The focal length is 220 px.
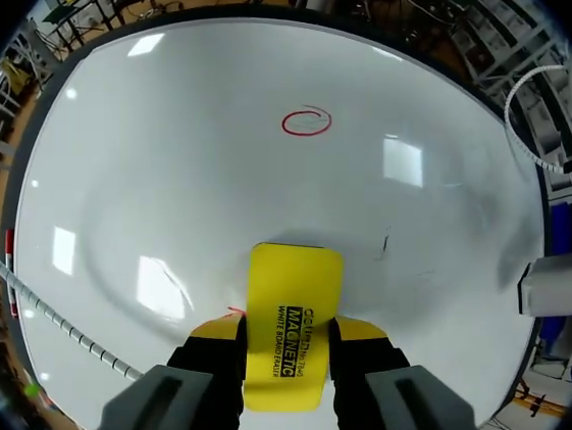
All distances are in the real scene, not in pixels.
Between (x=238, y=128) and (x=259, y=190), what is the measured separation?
5.2 centimetres

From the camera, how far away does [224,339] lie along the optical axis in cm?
7.5

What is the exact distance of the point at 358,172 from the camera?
149mm

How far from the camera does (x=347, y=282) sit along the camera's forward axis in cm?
13.6

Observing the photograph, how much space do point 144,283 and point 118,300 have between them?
0.033 meters

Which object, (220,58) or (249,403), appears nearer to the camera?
(249,403)

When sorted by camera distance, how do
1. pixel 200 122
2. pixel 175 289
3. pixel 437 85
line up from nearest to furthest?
pixel 175 289
pixel 200 122
pixel 437 85

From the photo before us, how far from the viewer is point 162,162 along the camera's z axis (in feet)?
0.453

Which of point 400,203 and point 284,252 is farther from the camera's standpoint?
point 400,203

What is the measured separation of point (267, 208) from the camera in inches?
5.48

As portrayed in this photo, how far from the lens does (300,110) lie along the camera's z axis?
0.505ft

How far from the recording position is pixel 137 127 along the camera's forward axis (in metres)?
0.141

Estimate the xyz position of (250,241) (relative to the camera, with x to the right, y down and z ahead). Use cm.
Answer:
(-2.3, 1.7, 13.5)

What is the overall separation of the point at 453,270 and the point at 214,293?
19.7 centimetres

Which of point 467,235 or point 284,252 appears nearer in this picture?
point 284,252

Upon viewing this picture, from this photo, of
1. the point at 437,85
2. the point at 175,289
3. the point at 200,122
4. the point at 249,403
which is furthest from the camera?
the point at 437,85

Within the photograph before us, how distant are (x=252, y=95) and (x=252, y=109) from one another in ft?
0.051

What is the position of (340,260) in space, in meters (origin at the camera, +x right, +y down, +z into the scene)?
(0.028, 0.024, 0.107)

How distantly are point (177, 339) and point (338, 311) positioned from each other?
0.377 feet

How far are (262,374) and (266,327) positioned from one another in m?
0.029

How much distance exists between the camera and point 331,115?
0.510ft

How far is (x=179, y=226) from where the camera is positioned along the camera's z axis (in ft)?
0.434

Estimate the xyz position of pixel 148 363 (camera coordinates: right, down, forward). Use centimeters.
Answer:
(-10.8, 11.3, 11.1)
